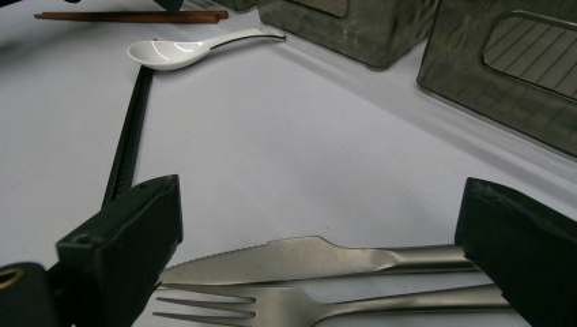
Query: depth of the spot at pixel (27, 164)
(A) 207 mm (B) 96 mm (C) 141 mm (D) 303 mm
Result: A
Query: closest to cam between the spot at pixel (237, 26) and the spot at pixel (402, 230)?
(A) the spot at pixel (237, 26) (B) the spot at pixel (402, 230)
Result: B
Query: How much depth separates the spot at pixel (124, 210) from the spot at pixel (157, 142)?
(A) 137 mm (B) 245 mm
Result: A
Query: Looking at this photo, what's the depth of the spot at pixel (238, 170)?
(A) 179 mm (B) 386 mm
Result: A
Query: What depth would a depth sensor at the camera report for the spot at pixel (268, 109)?
(A) 23 mm (B) 101 mm (C) 48 mm (D) 211 mm
Result: D
Query: How far is the spot at pixel (27, 164) located from the spot at pixel (124, 210)?
(A) 74 mm (B) 122 mm (C) 203 mm (D) 44 mm
Result: C
Query: Straight-line distance, the spot at pixel (157, 142) to the spot at pixel (402, 230)?
(A) 323 mm (B) 165 mm (C) 43 mm (D) 84 mm
Result: B
